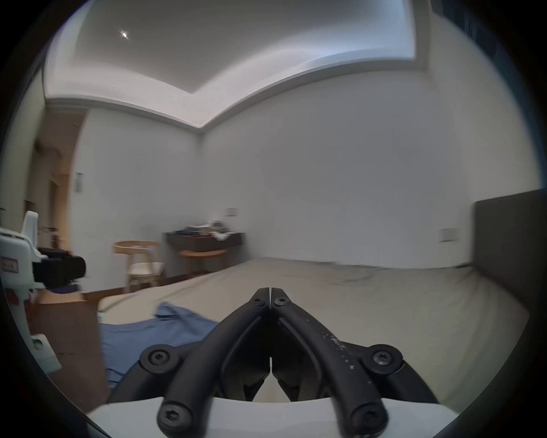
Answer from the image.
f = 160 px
the point at (x=223, y=123) distance to camera (metres)	2.09
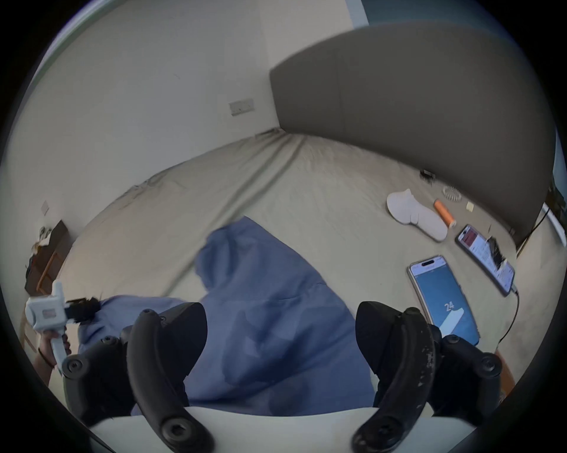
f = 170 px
the point at (x=310, y=160) distance to camera (metres)	0.54
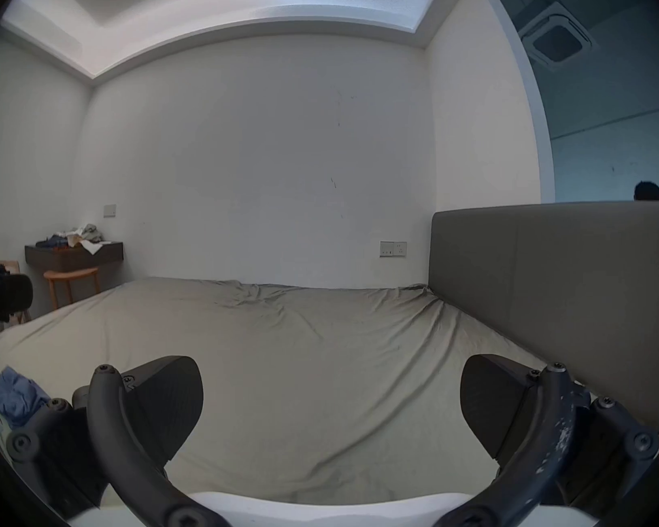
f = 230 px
the point at (x=410, y=281) distance to camera (metres)	1.44
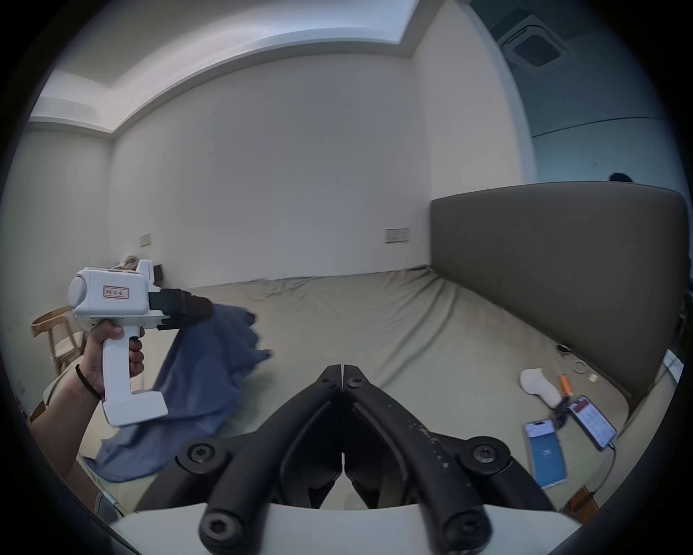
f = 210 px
the point at (x=248, y=271) distance to camera (metres)	1.41
